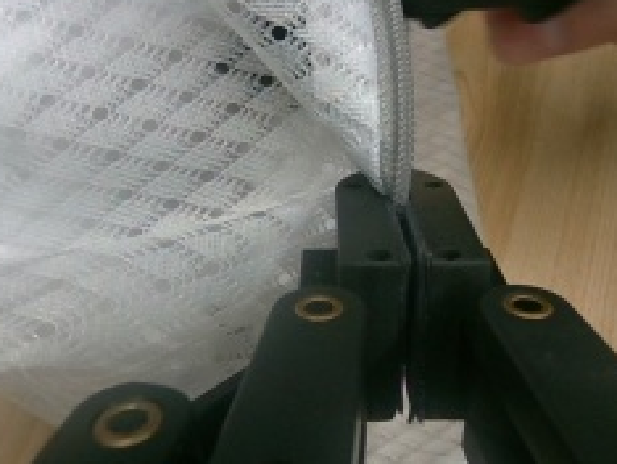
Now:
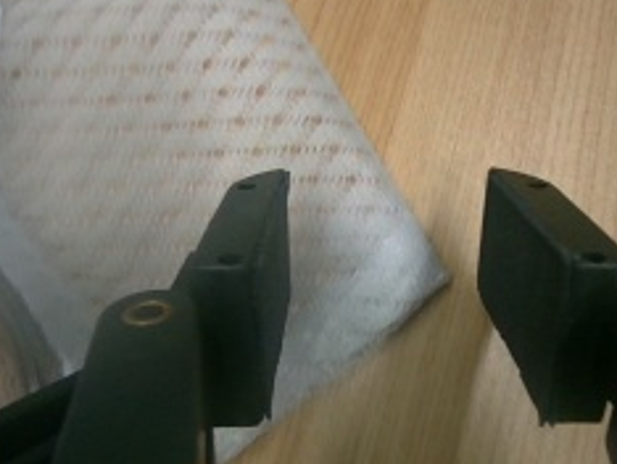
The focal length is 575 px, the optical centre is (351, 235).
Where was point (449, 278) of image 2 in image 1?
hidden
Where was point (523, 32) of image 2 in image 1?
[571, 237]
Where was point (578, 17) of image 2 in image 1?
[603, 230]
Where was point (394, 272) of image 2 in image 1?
hidden
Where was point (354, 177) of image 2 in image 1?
hidden
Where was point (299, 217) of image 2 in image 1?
hidden
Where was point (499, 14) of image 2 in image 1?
[557, 223]
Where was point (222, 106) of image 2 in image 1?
hidden
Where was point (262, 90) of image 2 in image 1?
hidden
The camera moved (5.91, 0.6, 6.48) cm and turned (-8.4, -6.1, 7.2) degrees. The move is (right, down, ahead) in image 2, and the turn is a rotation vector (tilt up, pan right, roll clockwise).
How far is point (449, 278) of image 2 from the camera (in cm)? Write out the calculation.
Match in image 1: hidden, so can't triangulate
Estimated depth ≈ 11.2 cm
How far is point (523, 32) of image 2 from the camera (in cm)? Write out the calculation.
Match in image 1: (571, 237)
Lens distortion: small
Without the rotation = (571, 237) rotated by (8.4, 6.1, -7.2) degrees = (641, 117)
Disparity in x = 641 - 523 = 118 px
Pixels from centre = 641 - 351 = 290 px
Depth = (focal length × move right - pixels from centre × move ahead) / disparity = (575 × 5.91 - 290 × 6.48) / 118 = (3398.25 - 1879.2) / 118 = 1519.05 / 118 = 12.9 cm
